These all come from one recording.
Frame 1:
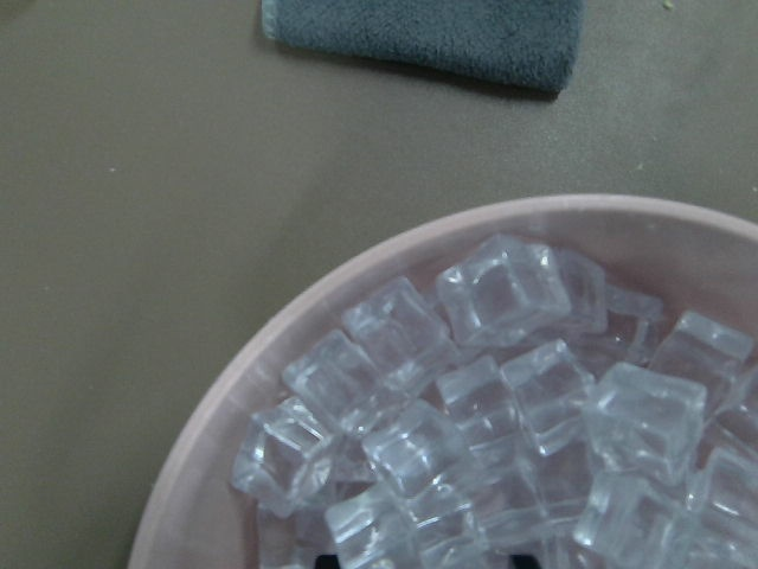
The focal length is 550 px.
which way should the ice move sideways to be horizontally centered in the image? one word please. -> Left.
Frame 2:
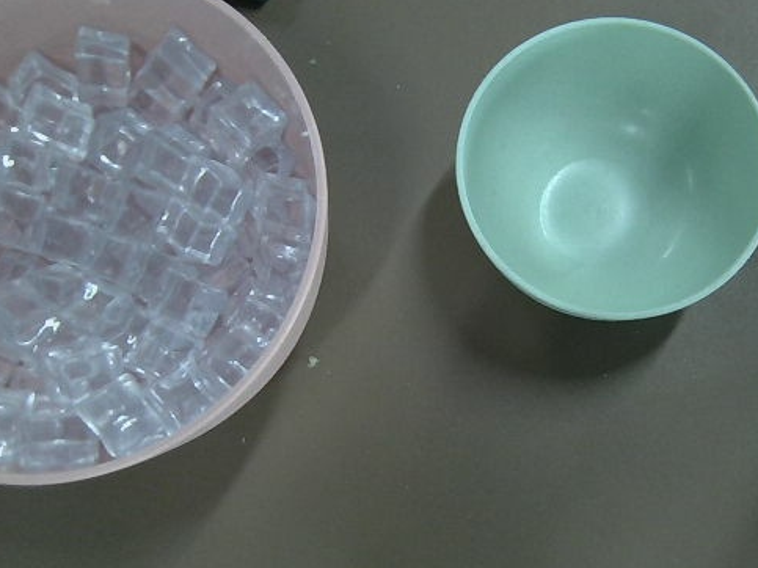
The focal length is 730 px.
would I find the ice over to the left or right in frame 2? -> Left.
